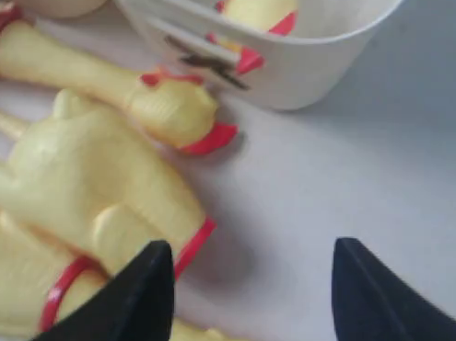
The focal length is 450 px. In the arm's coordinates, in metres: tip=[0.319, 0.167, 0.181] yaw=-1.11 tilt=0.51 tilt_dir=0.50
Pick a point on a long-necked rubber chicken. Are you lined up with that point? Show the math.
Long-necked rubber chicken: pixel (171, 105)
Where the gripper would land: (250, 240)
Gap right in the picture: about -0.054 m
Gap up in the picture: about 0.088 m
Picture right, in the arm's axes = (cos(yaw), sin(yaw)) = (cos(-1.11), sin(-1.11)) = (0.445, -0.896)
Picture up, in the arm's axes = (-sin(yaw), cos(yaw)) = (0.896, 0.445)
Move = gap right * picture right + gap up * picture up = -0.054 * (0.445, -0.896) + 0.088 * (0.896, 0.445) = (0.055, 0.088) m
Goal = tip + move = (0.319, 0.167) + (0.055, 0.088) = (0.374, 0.255) m
Distance to move = sqrt(0.055^2 + 0.088^2) = 0.104 m
Lined up (within 0.02 m)? 0.104 >= 0.02, so no
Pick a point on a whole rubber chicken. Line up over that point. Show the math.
Whole rubber chicken: pixel (81, 178)
Where the gripper would land: (250, 240)
Gap right in the picture: about -0.092 m
Gap up in the picture: about 0.035 m
Picture right, in the arm's axes = (cos(yaw), sin(yaw)) = (cos(-1.11), sin(-1.11)) = (0.445, -0.896)
Picture up, in the arm's axes = (-sin(yaw), cos(yaw)) = (0.896, 0.445)
Move = gap right * picture right + gap up * picture up = -0.092 * (0.445, -0.896) + 0.035 * (0.896, 0.445) = (-0.010, 0.098) m
Goal = tip + move = (0.319, 0.167) + (-0.010, 0.098) = (0.309, 0.265) m
Distance to move = sqrt((-0.010)^2 + 0.098^2) = 0.099 m
Already lined up (within 0.02 m)? 0.099 >= 0.02, so no
